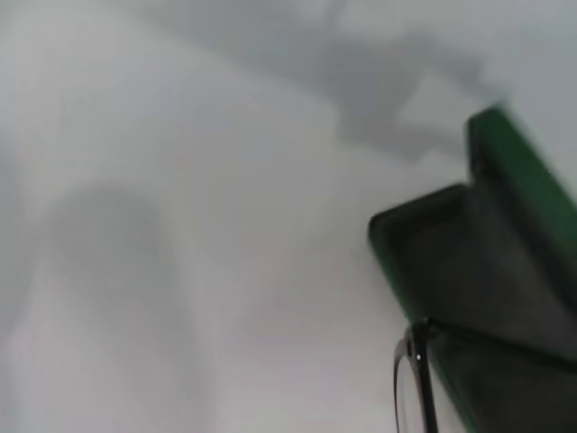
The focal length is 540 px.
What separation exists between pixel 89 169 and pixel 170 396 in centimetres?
14.0

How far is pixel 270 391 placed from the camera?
274 millimetres

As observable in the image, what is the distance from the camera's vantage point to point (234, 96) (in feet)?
1.100

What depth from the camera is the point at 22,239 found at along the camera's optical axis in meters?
0.315

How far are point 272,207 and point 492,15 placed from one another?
19.0 centimetres

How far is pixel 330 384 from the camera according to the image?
275 mm

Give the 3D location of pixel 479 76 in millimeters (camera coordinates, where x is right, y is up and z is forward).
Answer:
(110, 85, 330)

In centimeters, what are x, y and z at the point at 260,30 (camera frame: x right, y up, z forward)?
(-2.2, 12.2, 35.6)

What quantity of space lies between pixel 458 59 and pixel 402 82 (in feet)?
0.126

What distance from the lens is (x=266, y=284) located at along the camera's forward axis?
0.287m

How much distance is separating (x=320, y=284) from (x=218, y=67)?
0.155 m

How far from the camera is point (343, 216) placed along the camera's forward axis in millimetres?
298

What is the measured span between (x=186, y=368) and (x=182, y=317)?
26 millimetres

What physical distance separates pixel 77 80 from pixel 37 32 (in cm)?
5.6

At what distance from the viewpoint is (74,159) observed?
1.077 feet

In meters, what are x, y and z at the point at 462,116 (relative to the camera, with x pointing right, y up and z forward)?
(0.097, 0.059, 0.318)

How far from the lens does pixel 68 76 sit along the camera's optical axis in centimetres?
35.3

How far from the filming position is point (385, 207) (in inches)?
11.80
